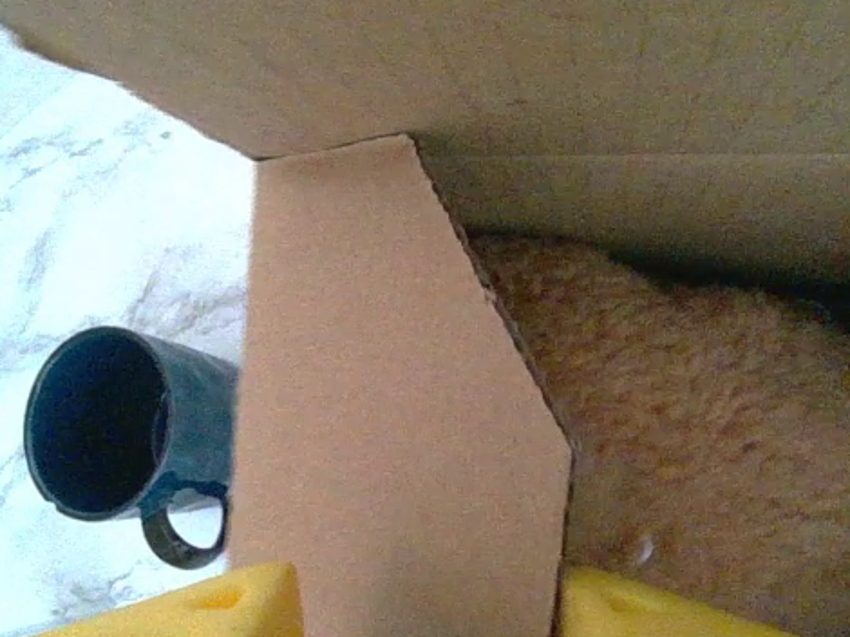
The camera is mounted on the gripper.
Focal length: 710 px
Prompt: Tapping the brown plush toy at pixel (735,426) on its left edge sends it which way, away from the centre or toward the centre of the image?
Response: away from the centre

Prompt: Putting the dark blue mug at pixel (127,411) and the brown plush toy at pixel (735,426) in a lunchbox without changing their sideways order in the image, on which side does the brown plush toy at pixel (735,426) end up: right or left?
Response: right

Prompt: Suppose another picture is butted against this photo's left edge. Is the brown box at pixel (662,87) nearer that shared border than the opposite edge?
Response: no

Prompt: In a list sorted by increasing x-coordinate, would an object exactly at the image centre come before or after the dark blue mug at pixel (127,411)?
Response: after

